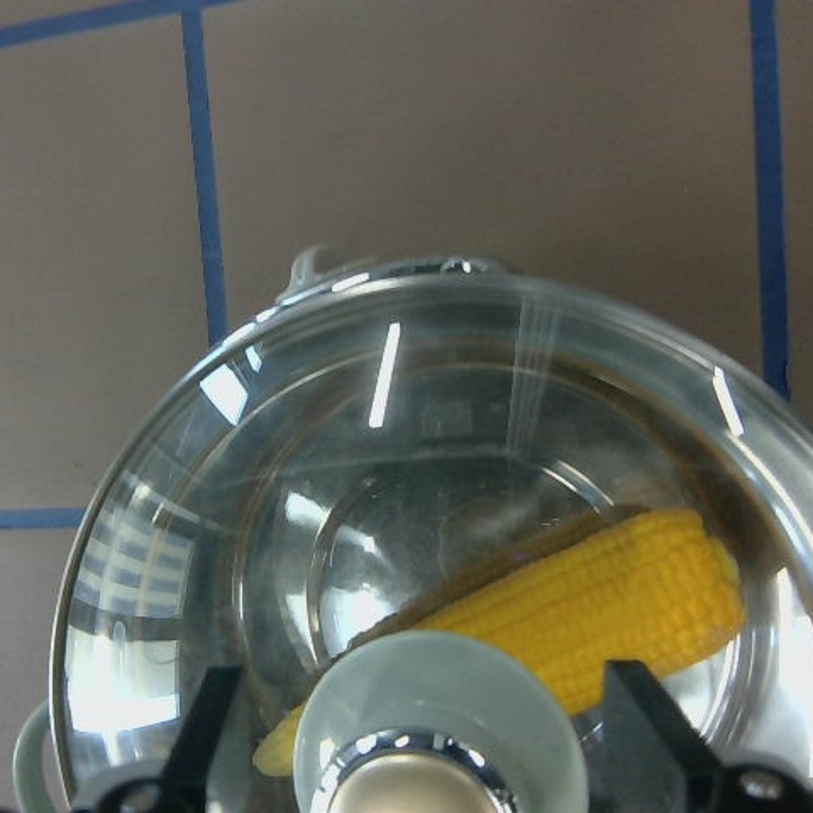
### Is the fingertip distance to the corn shorter than 8 cm? True or false?
false

